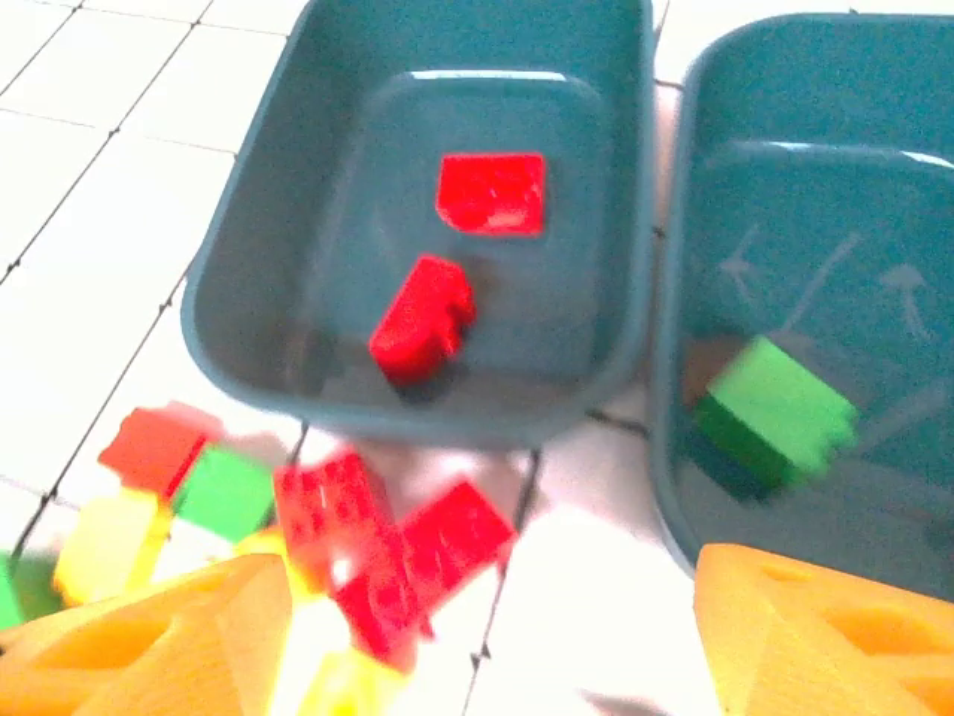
Q: Is the green brick at column 227, row 495's width under 6 centimeters?
(1) Yes
(2) No
A: 1
Q: Along whichever side is longest, how long is the red lego at column 419, row 334?
(1) 2.3 centimeters
(2) 5.5 centimeters
(3) 3.6 centimeters
(4) 1.5 centimeters
A: 2
